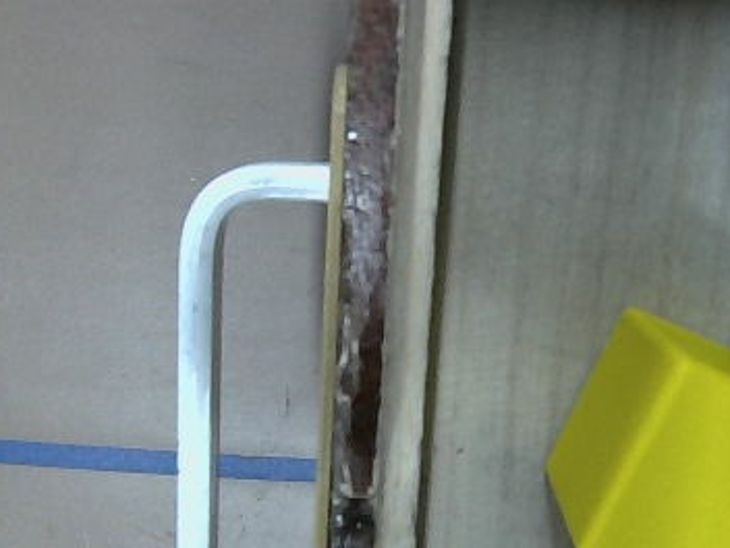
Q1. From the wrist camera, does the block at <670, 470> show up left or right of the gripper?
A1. right

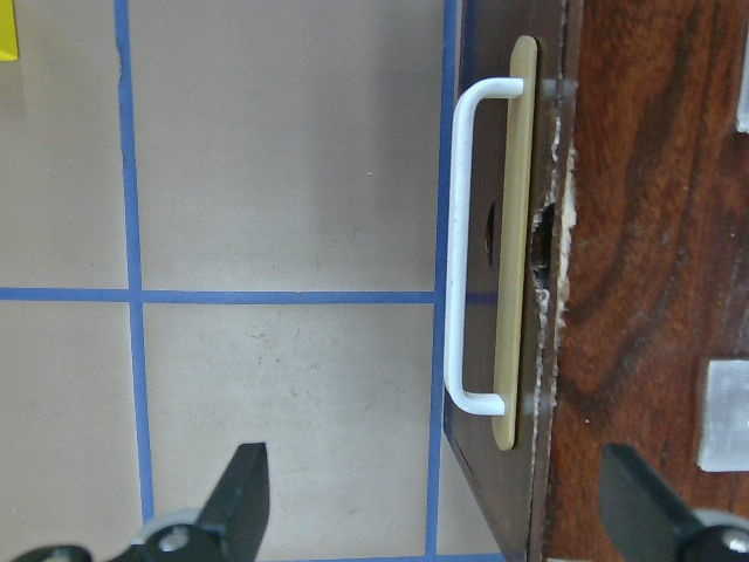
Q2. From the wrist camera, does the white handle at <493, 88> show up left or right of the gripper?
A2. right

